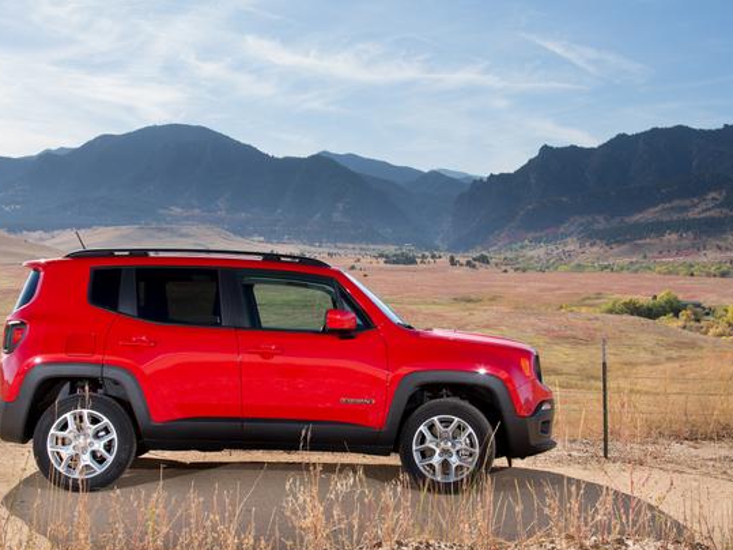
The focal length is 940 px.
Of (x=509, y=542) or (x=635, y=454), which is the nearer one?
(x=509, y=542)

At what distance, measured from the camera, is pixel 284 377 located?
26.3ft

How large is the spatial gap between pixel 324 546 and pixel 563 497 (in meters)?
2.95

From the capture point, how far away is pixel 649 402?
58.6 ft

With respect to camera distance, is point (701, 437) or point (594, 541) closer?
point (594, 541)

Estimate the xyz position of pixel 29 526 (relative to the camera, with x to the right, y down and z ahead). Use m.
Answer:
(-2.57, 1.91, 7.26)

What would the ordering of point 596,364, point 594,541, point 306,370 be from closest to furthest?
point 594,541 → point 306,370 → point 596,364

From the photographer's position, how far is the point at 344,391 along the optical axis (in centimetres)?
803

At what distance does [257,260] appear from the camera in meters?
8.32

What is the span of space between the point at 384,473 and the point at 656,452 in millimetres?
3966

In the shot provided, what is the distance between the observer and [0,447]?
36.1ft

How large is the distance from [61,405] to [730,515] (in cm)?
572

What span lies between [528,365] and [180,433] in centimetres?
310

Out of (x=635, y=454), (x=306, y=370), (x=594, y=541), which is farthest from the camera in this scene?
(x=635, y=454)

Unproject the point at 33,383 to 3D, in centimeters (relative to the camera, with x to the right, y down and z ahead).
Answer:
(-287, 93, 819)

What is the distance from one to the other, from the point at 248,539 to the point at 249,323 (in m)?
2.33

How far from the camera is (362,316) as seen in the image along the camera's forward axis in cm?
829

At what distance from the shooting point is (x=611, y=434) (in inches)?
484

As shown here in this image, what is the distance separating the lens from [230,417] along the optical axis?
26.4 feet

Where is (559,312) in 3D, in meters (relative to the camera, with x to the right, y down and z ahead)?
(11.78, 2.29, 57.06)

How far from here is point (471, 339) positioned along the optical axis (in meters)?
8.32

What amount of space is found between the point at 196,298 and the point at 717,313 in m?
57.5
